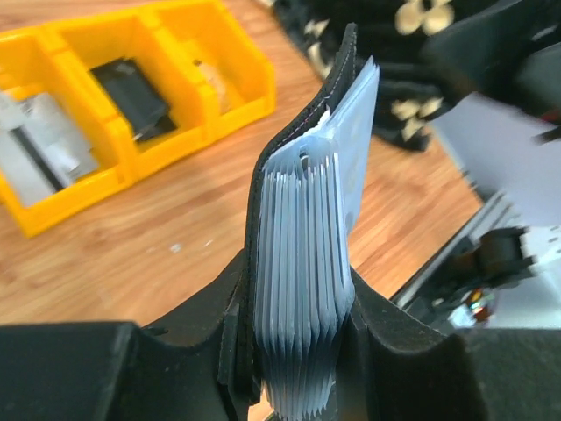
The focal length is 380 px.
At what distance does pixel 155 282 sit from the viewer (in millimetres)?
434

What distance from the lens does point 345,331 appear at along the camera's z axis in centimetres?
9.7

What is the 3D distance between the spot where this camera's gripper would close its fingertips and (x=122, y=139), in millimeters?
322

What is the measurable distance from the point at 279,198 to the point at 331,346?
1.67 inches

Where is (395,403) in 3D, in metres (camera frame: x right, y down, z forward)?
(0.017, 0.029, 0.055)

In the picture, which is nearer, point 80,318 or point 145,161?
point 80,318

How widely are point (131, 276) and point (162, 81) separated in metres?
0.25

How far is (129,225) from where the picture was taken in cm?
44.5

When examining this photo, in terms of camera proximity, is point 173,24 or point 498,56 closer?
point 498,56

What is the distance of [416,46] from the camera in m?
0.61

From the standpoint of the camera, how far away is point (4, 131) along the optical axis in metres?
0.41

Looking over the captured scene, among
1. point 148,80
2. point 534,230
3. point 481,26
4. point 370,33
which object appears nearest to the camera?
point 481,26

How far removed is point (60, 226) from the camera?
41.2 cm

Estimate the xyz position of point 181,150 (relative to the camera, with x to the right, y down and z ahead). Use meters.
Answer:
(-0.122, -0.074, 0.477)

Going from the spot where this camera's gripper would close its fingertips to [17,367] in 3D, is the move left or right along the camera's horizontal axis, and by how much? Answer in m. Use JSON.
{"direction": "left", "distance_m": 0.030}

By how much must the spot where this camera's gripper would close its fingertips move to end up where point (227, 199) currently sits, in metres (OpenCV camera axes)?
(-0.078, -0.035, 0.368)

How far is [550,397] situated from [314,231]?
75 mm

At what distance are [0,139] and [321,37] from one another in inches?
20.56

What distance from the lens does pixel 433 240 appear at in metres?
0.68

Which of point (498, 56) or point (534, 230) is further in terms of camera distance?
point (534, 230)

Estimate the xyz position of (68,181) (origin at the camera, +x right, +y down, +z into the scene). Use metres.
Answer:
(-0.226, -0.030, 0.415)

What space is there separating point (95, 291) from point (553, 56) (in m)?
0.43

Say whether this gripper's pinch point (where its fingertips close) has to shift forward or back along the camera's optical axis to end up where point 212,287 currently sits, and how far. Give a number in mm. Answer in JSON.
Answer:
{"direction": "back", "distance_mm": 42}

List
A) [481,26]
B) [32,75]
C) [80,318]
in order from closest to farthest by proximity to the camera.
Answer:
[481,26]
[80,318]
[32,75]

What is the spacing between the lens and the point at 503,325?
69.0cm

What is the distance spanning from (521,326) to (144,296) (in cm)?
70.4

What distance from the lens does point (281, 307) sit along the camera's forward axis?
9.6 centimetres
